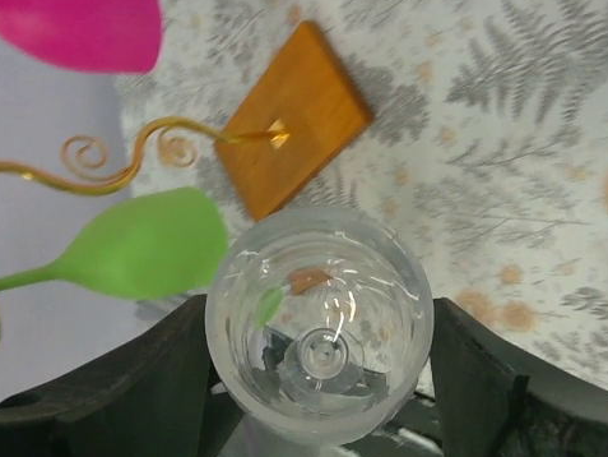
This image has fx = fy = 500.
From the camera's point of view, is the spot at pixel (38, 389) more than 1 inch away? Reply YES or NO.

YES.

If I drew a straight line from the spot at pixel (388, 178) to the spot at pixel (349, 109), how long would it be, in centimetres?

Around 7.6 centimetres.

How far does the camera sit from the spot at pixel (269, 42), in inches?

Around 21.9 inches.

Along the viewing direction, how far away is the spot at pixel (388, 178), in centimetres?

Around 49.0 centimetres.

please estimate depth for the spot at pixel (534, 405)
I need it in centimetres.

Around 7.1 centimetres.

